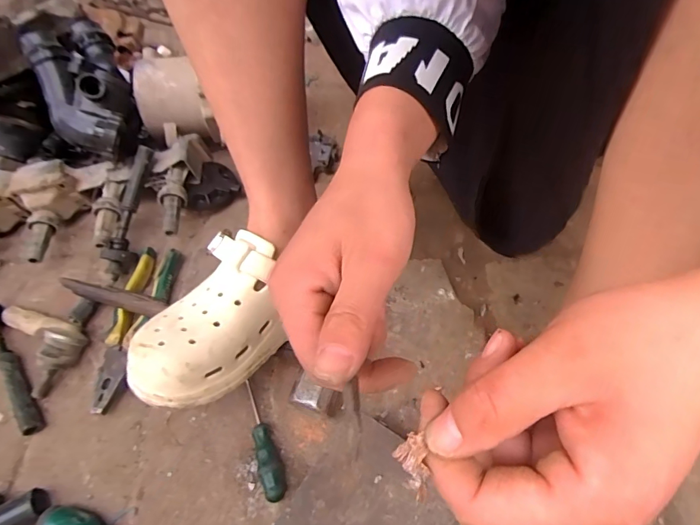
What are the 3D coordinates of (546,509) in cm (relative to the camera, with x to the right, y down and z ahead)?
(6.1, 7.6, 13.1)

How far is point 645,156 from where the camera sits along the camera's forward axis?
0.21 metres

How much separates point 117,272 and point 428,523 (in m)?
0.43

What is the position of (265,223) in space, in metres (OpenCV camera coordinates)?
(-0.079, -0.037, 0.414)

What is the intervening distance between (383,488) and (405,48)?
31.7 centimetres

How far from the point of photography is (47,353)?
46.1 centimetres

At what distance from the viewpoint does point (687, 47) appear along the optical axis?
0.17 meters

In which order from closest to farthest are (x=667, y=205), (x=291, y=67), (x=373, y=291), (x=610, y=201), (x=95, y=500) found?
1. (x=373, y=291)
2. (x=667, y=205)
3. (x=610, y=201)
4. (x=291, y=67)
5. (x=95, y=500)

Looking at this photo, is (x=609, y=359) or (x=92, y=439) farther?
(x=92, y=439)

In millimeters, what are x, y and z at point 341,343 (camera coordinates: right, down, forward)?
(-3, 33, 178)

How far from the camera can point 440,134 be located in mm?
279

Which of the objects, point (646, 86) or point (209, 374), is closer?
point (646, 86)

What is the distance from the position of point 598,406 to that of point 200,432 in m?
0.40

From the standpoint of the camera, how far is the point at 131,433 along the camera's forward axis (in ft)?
1.47

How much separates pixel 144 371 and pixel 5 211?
0.38 m

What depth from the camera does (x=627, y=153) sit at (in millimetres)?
225

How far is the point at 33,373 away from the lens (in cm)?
46.9

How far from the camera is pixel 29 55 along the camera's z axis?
1.716 ft

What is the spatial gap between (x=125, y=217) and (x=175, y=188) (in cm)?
6.9

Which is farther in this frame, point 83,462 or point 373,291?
point 83,462

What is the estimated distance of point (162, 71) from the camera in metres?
0.57

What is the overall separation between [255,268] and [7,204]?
0.38m

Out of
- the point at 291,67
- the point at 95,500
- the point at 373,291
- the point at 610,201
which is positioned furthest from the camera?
the point at 95,500
